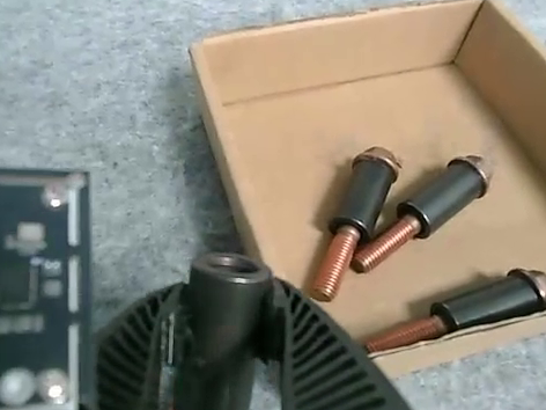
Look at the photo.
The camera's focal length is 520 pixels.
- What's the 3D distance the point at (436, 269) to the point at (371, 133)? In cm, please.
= 7
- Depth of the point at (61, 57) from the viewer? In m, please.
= 0.27
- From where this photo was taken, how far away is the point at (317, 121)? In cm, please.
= 25
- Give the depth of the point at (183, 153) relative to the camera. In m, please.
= 0.24
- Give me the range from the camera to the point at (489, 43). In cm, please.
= 26
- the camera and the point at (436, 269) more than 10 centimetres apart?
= yes
